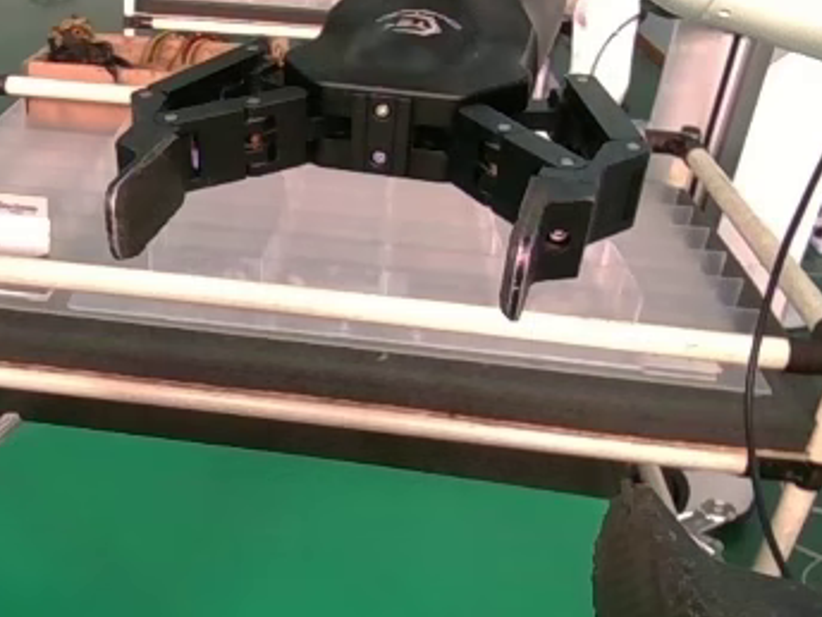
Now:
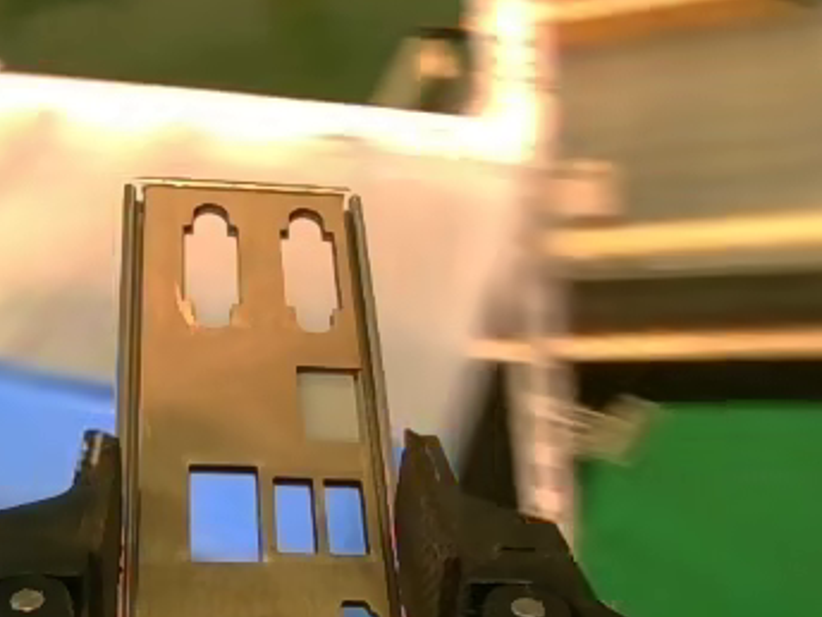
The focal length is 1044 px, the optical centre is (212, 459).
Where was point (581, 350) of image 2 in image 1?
out of view
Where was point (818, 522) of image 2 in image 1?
[113, 530]
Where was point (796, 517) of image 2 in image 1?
[98, 524]
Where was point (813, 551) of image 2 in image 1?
[99, 553]
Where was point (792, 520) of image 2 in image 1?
[92, 526]
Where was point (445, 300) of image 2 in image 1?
out of view
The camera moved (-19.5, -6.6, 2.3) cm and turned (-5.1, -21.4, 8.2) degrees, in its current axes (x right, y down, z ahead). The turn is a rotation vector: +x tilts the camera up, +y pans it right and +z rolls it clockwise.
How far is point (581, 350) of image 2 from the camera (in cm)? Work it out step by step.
Match in image 1: out of view, so can't triangulate
Depth ≈ 97.9 cm
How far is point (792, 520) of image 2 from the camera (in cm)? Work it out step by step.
Match in image 1: (92, 526)
Lens distortion: small
With the camera's turn undone = (92, 526) rotated by (5.1, 21.4, -8.2) degrees = (492, 421)
Disparity in x = 492 - 792 = -300 px
Pixels from centre = 492 - 212 = 280 px
Depth = (focal length × move right - pixels from centre × move ahead) / disparity = (1044 × (-19.5) - 280 × 2.3) / (-300) = (-20358 - 644) / (-300) = -21002 / (-300) = 70.0 cm
